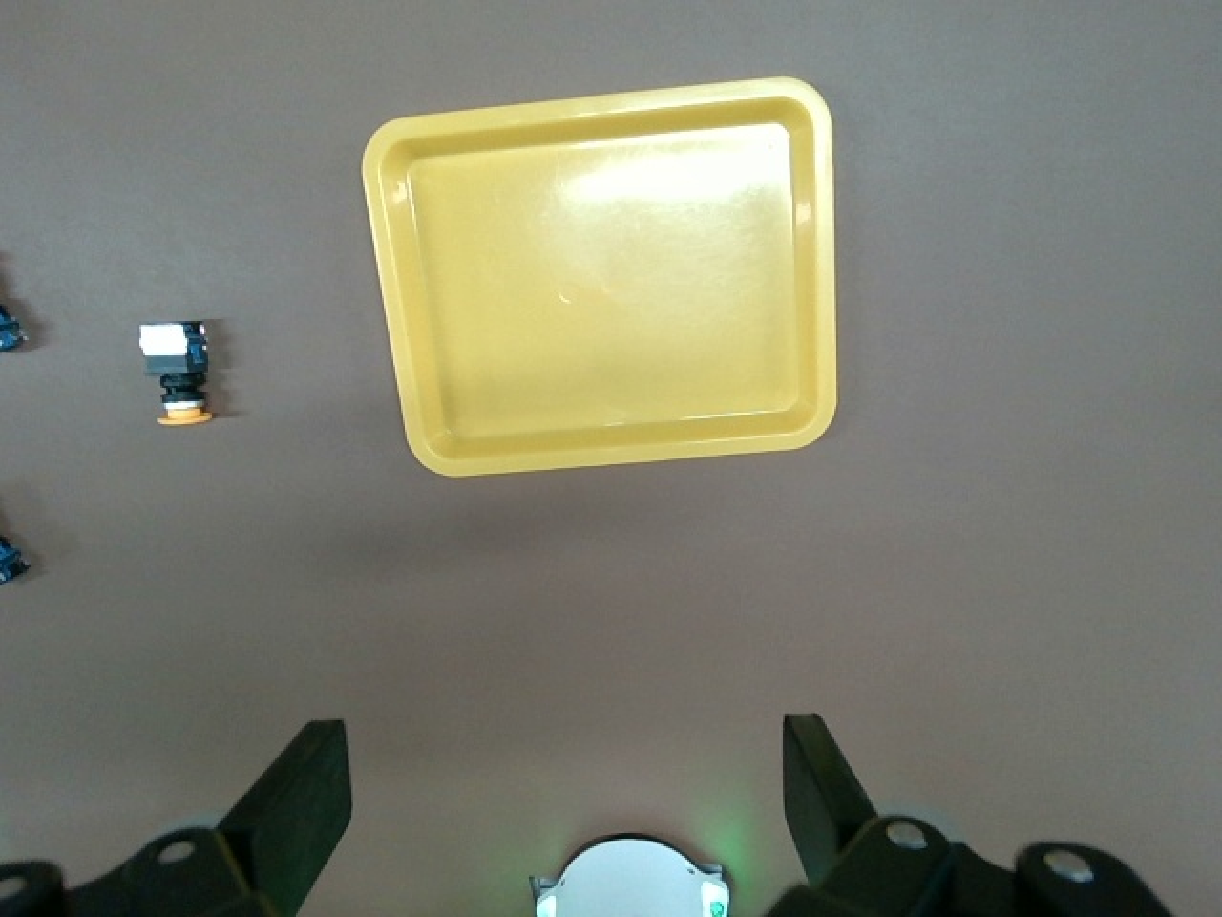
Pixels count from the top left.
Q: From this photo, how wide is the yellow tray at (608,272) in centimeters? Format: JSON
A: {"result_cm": 33.0}
